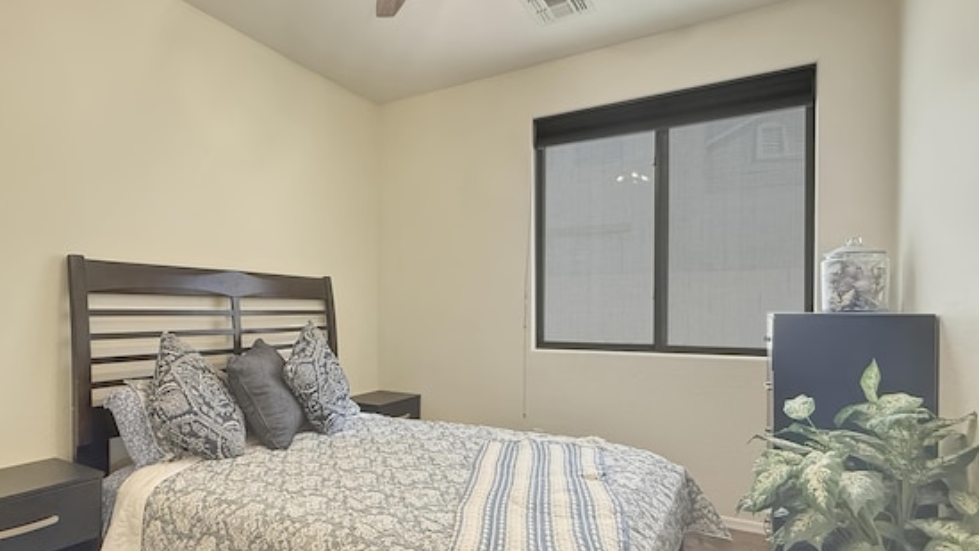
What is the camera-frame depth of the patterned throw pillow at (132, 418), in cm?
235.4
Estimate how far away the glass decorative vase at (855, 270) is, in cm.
227.7
